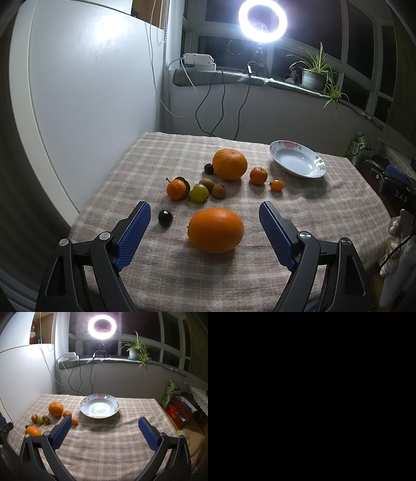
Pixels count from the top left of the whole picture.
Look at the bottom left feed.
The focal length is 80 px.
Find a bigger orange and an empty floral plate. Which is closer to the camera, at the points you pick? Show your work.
Bigger orange: pixel (56, 409), depth ~ 30.1 cm
Empty floral plate: pixel (83, 405), depth ~ 37.4 cm
Compare the depths: 30.1 < 37.4
Answer: bigger orange
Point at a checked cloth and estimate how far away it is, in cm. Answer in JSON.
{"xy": [104, 448], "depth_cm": 20.9}
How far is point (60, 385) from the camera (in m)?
0.76
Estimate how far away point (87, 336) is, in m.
1.09
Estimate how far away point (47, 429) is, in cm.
24.7
